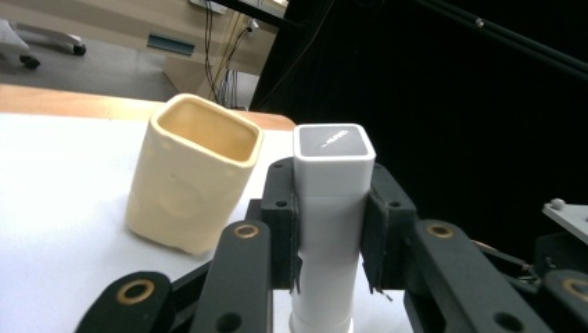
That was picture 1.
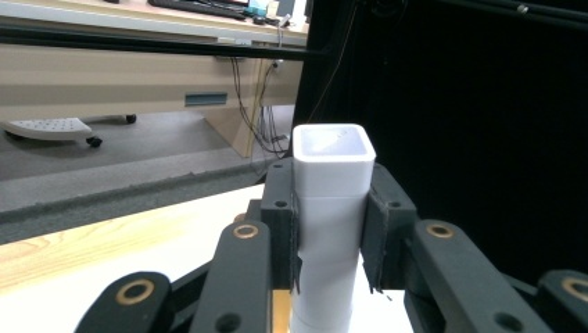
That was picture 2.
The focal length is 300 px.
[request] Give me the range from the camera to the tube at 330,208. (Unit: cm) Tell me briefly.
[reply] 9 centimetres.
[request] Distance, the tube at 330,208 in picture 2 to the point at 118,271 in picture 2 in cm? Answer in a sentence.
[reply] The distance is about 35 centimetres.
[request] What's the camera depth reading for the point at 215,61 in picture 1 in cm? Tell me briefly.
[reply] Roughly 160 centimetres.
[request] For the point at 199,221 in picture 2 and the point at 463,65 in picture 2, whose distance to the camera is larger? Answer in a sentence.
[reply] The more distant is the point at 463,65 in picture 2.
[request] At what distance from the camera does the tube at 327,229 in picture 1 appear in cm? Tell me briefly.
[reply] Roughly 9 centimetres from the viewpoint.
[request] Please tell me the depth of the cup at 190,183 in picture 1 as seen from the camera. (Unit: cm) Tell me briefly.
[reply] Looks like 22 centimetres.
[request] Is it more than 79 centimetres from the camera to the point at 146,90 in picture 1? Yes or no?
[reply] yes
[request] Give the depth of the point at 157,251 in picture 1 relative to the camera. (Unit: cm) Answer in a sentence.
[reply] The depth is 26 centimetres.
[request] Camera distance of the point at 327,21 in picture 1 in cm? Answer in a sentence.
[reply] It's about 137 centimetres away.
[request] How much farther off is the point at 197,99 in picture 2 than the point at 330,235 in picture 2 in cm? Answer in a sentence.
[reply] That's about 138 centimetres.
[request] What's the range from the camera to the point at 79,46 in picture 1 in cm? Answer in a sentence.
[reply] The point at 79,46 in picture 1 sits about 170 centimetres away.
